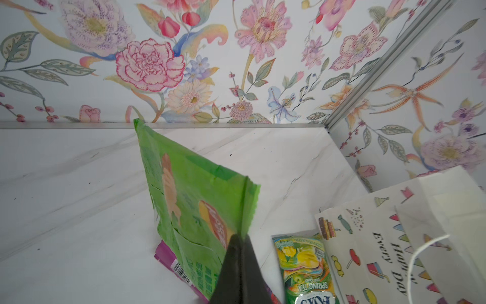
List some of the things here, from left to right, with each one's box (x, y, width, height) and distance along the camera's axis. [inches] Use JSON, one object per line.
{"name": "purple packet", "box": [154, 240, 127, 64], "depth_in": 11.8}
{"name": "green yellow candy packet", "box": [272, 233, 67, 71], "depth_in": 14.6}

